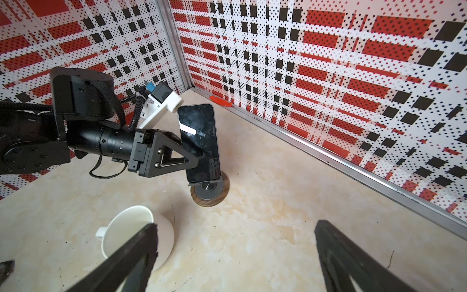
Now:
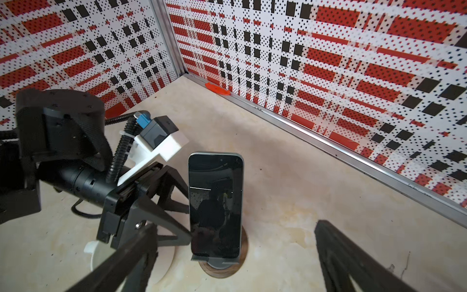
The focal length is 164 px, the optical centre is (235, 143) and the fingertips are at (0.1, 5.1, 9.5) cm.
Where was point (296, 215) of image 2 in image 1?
[287, 214]
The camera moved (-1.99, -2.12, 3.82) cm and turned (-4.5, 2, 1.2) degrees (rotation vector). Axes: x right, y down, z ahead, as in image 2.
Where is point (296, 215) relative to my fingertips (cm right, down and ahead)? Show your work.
Same point in image 1: (287, 214)
Lens distortion: small
Corrected for the turn = (287, 214) rotated by (4.5, -2, -1.2) degrees = (281, 198)
Disparity in y = 198 − 215 = -17 px
Pixels from centre = 198 − 143 = 55 px
Depth = (focal length × move down − pixels from centre × move ahead) ÷ disparity = (164 × (-2.12) − 55 × 3.82) ÷ (-17) = (-347.68 − 210.1) ÷ (-17) = -557.78 ÷ (-17) = 32.8 cm
Right of the camera ≈ 12.3 cm
Down from the camera ≈ 13.4 cm
Offset = (right, down, depth) − fingertips = (12.3, 13.4, 32.8) − (0.1, 5.1, 9.5) = (12.2, 8.3, 23.3) cm
Between the fingers? no
